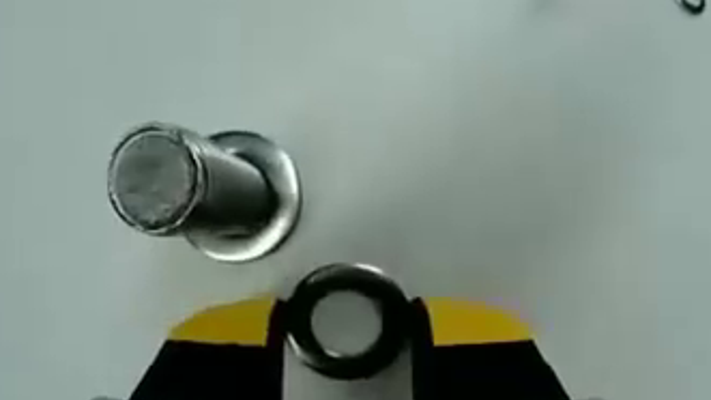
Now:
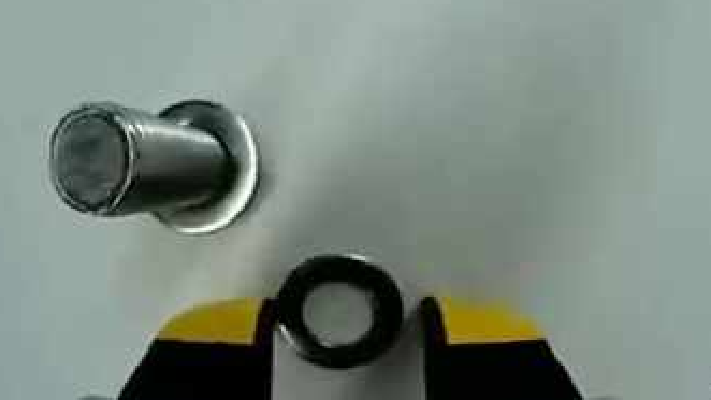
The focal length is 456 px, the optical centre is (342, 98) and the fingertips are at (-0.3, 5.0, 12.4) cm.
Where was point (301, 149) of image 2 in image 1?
[339, 187]
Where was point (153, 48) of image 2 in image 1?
[193, 73]
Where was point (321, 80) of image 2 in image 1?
[363, 122]
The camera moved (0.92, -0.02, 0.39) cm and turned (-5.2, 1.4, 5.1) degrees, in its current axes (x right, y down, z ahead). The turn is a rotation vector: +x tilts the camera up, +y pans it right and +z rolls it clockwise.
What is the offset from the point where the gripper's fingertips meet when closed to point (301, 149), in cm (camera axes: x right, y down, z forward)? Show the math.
In image 1: (339, 187)
Lens distortion: small
Without the rotation = (339, 187) rotated by (5.2, -1.4, -5.1) degrees = (334, 145)
Shift in x = 334 - 301 = 33 px
Pixels from centre = 334 - 342 = -8 px
Depth = (focal length · move right - pixels from centre · move ahead) / shift = (456 · 0.92 - (-8) · 0.39) / 33 = (419.52 - (-3.12)) / 33 = 422.64 / 33 = 12.8 cm
Right of the camera = (x - centre x) · depth / focal length = (301 - 342) · 12.8 / 456 = -1.2 cm
Down from the camera = (y - centre y) · depth / focal length = (149 - 98) · 12.8 / 456 = 1.4 cm
Offset = (right, down, depth) - fingertips = (-1.2, 1.4, 12.8) - (-0.3, 5.0, 12.4) = (-0.9, -3.6, 0.4) cm
Between the fingers? no
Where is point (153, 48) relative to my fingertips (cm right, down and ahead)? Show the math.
In image 1: (193, 73)
Lens distortion: too large to triangulate
Estimated depth ≈ 13.6 cm
Right of the camera ≈ -6.0 cm
Down from the camera ≈ -1.6 cm
Offset = (right, down, depth) - fingertips = (-6.0, -1.6, 13.6) - (-0.3, 5.0, 12.4) = (-5.7, -6.6, 1.2) cm
Between the fingers? no
